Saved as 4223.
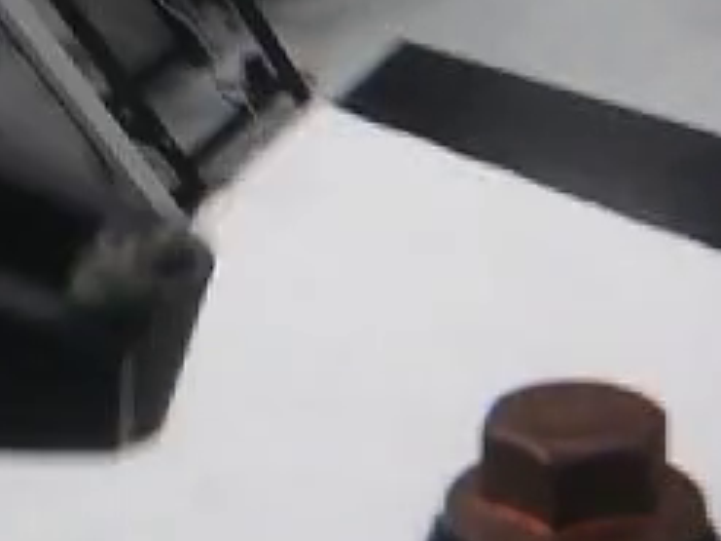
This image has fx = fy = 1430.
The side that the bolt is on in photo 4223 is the right.
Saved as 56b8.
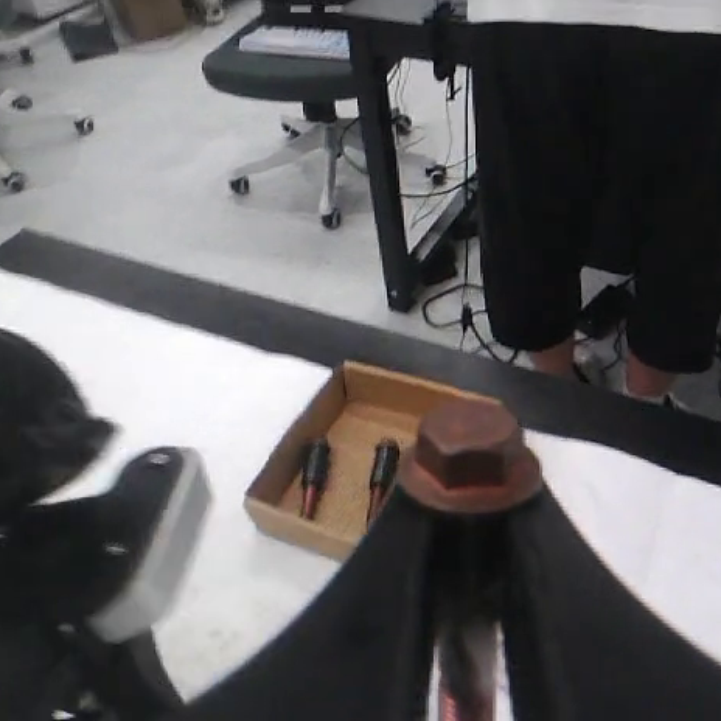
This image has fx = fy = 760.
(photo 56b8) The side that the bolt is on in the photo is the right.
